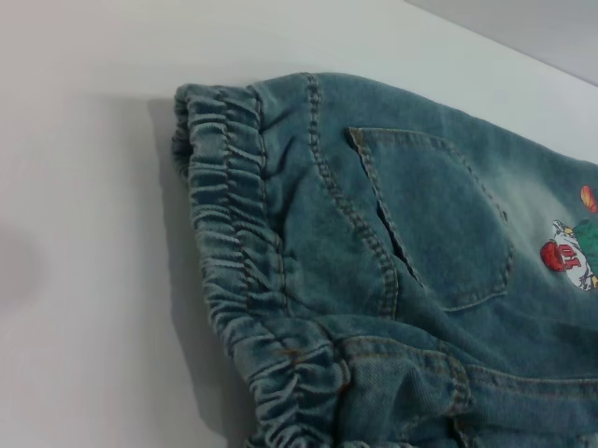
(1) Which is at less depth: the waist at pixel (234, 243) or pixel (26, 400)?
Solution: Pixel (26, 400) sits closer.
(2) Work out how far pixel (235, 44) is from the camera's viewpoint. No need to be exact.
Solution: Close to 33 cm.
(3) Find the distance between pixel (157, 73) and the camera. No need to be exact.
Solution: 28 cm.
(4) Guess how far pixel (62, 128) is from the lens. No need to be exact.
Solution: I'd say 23 cm.
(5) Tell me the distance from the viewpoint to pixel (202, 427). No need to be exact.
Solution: Its depth is about 21 cm.
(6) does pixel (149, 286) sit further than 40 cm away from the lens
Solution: no
